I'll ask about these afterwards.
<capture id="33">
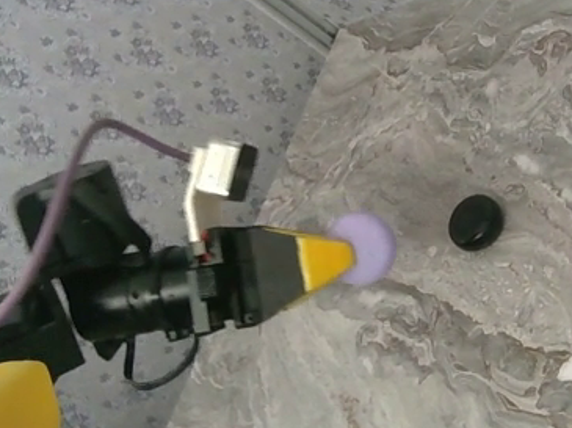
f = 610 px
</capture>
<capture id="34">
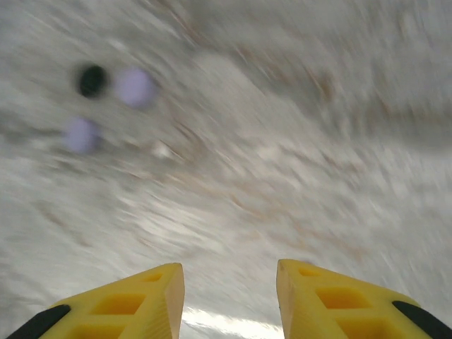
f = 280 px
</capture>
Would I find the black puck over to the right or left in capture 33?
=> right
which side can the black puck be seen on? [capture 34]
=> left
